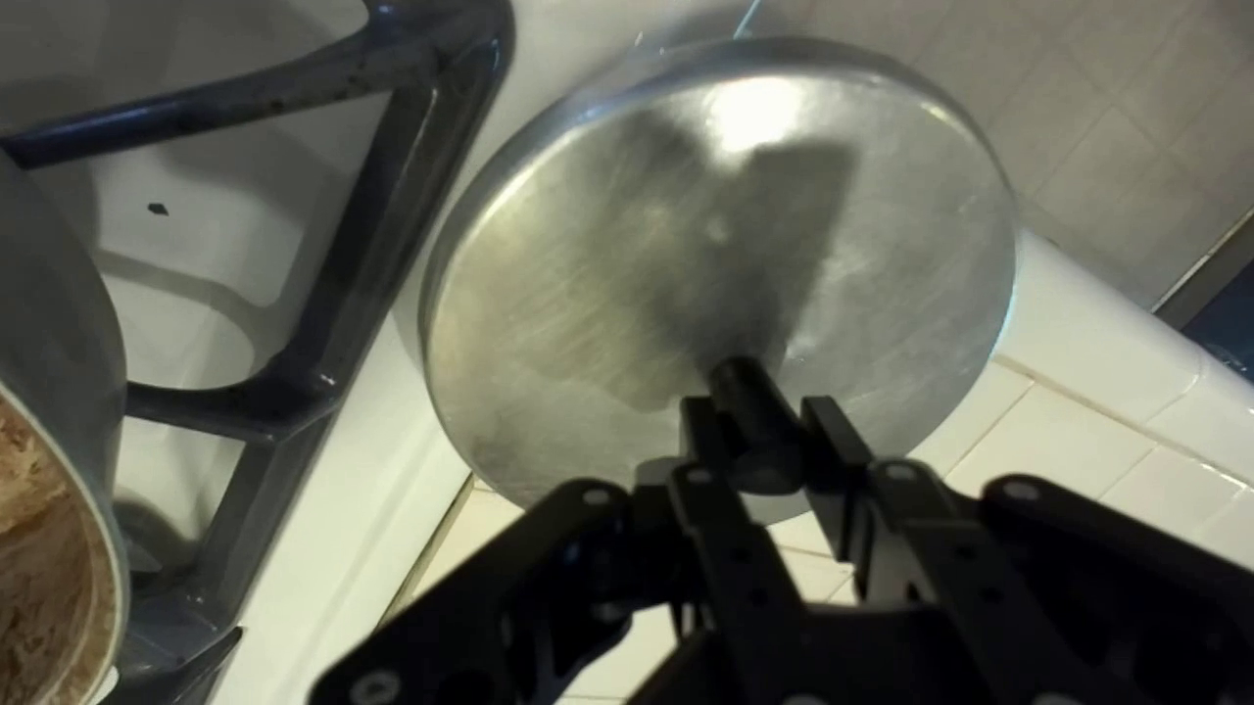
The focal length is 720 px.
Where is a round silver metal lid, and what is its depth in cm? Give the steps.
Location: (747, 204)
Opposite edges: (424, 301), (1016, 220)
Size in the image = √((1016 - 424)² + (301 - 220)²) = 598 px
Actual size ≈ 14.0 cm
Distance = focal length · actual size / size in the image = 720 · 14.0 / 598 = 16.9 cm
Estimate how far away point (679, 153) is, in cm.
14.9
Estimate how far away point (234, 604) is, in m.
0.24
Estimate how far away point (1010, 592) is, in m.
0.09
